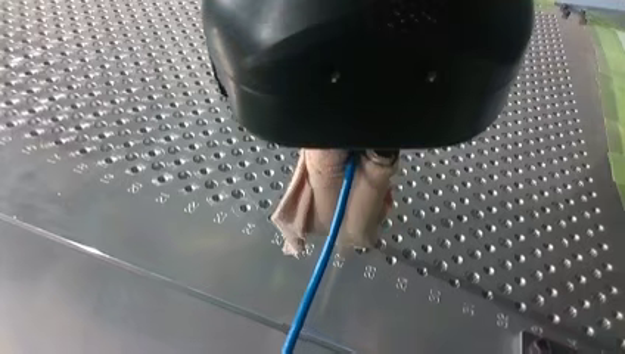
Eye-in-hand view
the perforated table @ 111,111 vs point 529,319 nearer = point 529,319
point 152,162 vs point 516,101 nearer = point 152,162
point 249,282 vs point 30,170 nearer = point 249,282
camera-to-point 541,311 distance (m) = 0.259
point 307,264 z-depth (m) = 0.257
